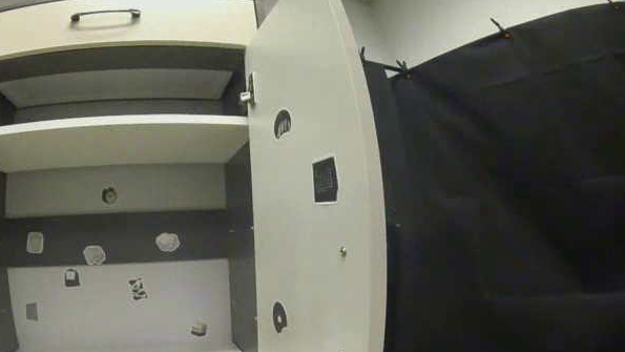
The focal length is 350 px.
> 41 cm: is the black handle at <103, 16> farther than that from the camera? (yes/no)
No.
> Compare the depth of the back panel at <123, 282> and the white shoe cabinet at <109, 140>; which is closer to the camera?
The white shoe cabinet.
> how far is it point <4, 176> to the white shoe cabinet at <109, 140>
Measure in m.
Approximately 0.212 m.
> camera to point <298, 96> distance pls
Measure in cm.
Approximately 23.3 cm.
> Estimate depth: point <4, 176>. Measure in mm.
Approximately 323 mm.
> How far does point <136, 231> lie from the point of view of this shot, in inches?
Approximately 16.4 in.
